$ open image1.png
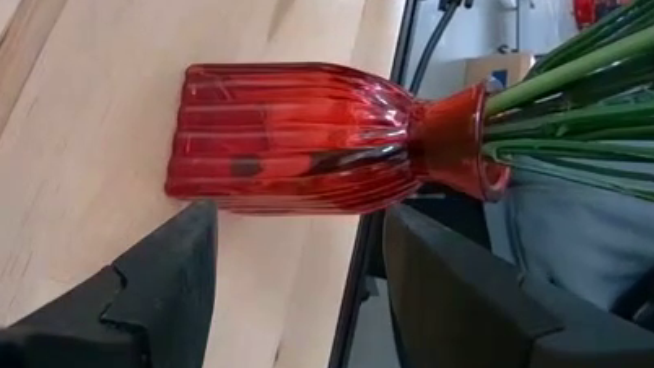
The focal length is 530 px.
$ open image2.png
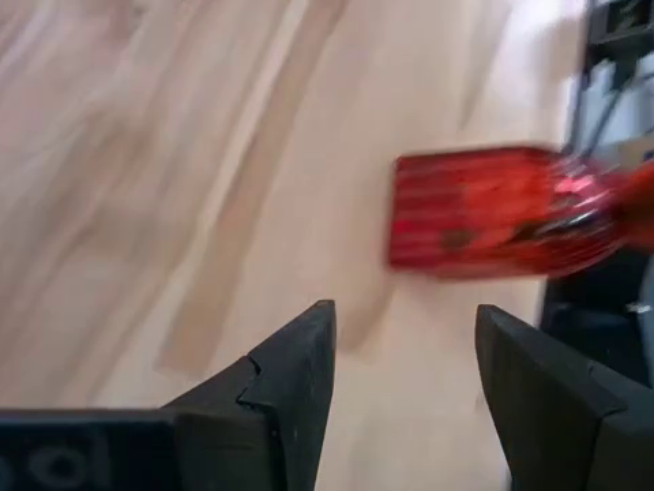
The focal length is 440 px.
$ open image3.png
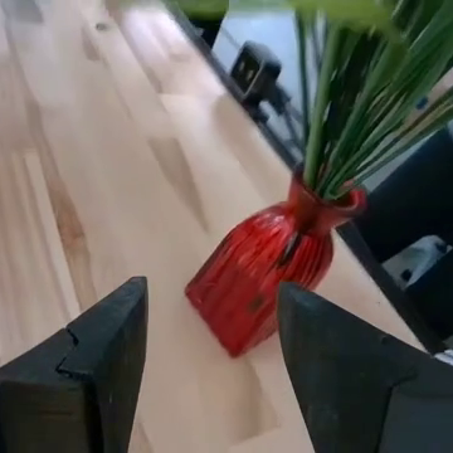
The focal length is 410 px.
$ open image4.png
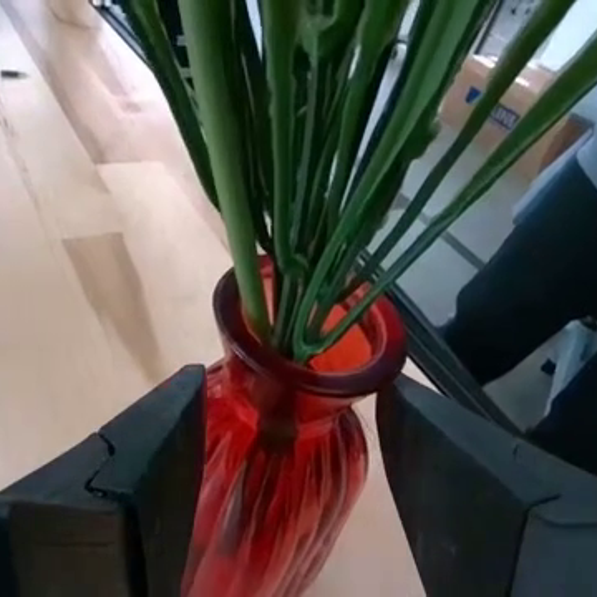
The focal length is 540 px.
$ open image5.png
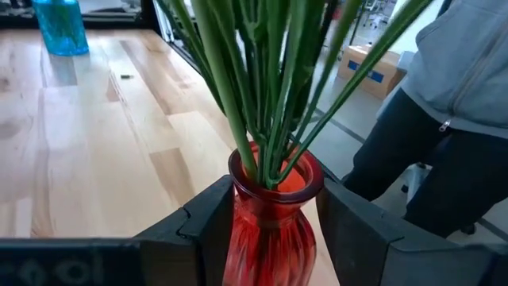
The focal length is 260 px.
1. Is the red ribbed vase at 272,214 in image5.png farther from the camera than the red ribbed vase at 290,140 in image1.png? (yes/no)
No.
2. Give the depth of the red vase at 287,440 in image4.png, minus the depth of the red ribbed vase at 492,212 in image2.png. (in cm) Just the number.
-6.1
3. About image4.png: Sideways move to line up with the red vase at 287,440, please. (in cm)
0.3 to the left
